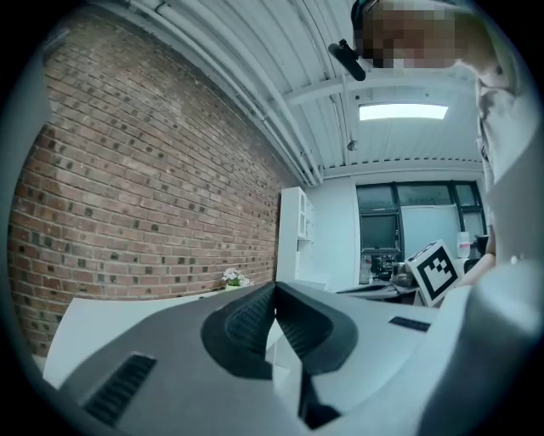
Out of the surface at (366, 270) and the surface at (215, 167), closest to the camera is the surface at (215, 167).
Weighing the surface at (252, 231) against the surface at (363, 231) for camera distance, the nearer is the surface at (252, 231).
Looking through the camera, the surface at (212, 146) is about 0.88 meters away.
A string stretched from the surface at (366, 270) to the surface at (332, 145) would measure 2.49 meters.
